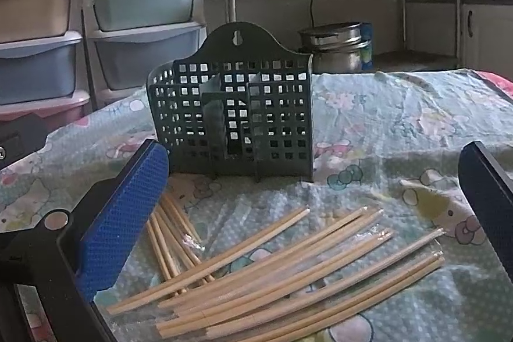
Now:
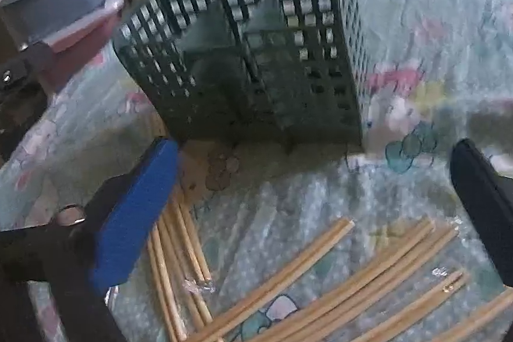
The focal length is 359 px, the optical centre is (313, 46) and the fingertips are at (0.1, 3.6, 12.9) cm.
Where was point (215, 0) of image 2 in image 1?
[216, 77]
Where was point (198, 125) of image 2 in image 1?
[187, 162]
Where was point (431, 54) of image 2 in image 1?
[356, 139]
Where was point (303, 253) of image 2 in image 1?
[274, 224]
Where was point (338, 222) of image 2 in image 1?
[298, 209]
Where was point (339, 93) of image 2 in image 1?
[300, 142]
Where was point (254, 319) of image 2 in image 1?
[239, 261]
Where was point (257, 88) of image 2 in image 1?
[240, 136]
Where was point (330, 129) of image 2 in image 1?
[289, 165]
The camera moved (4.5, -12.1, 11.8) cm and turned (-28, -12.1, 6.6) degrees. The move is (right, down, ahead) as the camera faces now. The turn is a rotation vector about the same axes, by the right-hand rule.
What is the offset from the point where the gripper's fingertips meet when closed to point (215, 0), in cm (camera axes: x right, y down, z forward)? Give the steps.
Match in image 1: (216, 77)
Lens distortion: small
Without the rotation = (216, 77) rotated by (28, 12.1, -6.6) degrees = (285, -98)
Shift in y = -98 - 0 = -98 px
Pixels from centre = -98 - 46 = -144 px
Depth = (focal length · move down - pixels from centre · move ahead) / shift = (359 · (-12.1) - (-144) · 11.8) / (-98) = (-4343.9 - (-1699.2)) / (-98) = -2644.7 / (-98) = 27.0 cm
Right of the camera ≈ -7.6 cm
Down from the camera ≈ -3.6 cm
From the fingertips = (right, down, depth) - fingertips = (-7.6, -3.6, 27.0) - (0.1, 3.6, 12.9) = (-7.7, -7.2, 14.1) cm
Would the fingertips close on that exact spot? no
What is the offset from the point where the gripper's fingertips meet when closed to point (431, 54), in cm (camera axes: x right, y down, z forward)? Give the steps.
Match in image 1: (356, 139)
Lens distortion: small
Without the rotation = (356, 139) rotated by (28, 12.1, -6.6) degrees = (438, -51)
Shift in y = -51 - 54 = -105 px
Pixels from centre = -51 - 46 = -97 px
Depth = (focal length · move down - pixels from centre · move ahead) / shift = (359 · (-12.1) - (-97) · 11.8) / (-105) = (-4343.9 - (-1144.6)) / (-105) = -3199.3 / (-105) = 30.5 cm
Right of the camera ≈ 10.4 cm
Down from the camera ≈ 0.8 cm
From the fingertips = (right, down, depth) - fingertips = (10.4, 0.8, 30.5) - (0.1, 3.6, 12.9) = (10.3, -2.8, 17.6) cm
Would the fingertips close on that exact spot? no
